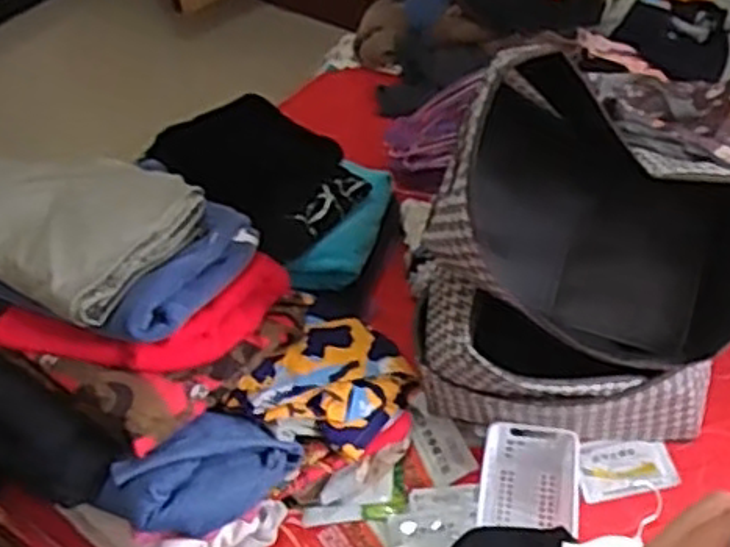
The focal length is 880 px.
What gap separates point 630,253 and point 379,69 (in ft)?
2.86

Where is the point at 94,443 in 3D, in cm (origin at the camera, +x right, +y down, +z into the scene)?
(-33.7, 21.6, 112.1)

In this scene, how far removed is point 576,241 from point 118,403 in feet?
2.07

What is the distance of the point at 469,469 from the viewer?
123.8 cm

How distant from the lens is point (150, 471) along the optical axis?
1.09m

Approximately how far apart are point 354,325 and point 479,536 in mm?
373

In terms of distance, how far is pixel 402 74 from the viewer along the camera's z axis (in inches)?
73.47

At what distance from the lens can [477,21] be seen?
1718mm

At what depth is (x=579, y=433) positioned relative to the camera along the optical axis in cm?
116.2

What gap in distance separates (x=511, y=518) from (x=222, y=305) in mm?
486

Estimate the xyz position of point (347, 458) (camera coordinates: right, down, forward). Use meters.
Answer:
(-0.022, 0.257, 1.202)

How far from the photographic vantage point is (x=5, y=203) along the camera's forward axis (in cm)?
118.0

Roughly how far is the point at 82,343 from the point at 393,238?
0.57 m

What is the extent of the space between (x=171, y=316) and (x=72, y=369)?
0.442ft

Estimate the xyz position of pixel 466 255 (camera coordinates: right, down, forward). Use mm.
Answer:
(120, -19, 1025)

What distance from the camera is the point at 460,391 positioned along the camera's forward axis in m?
1.16

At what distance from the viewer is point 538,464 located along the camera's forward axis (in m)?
1.20

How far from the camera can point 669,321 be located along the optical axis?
117.2cm
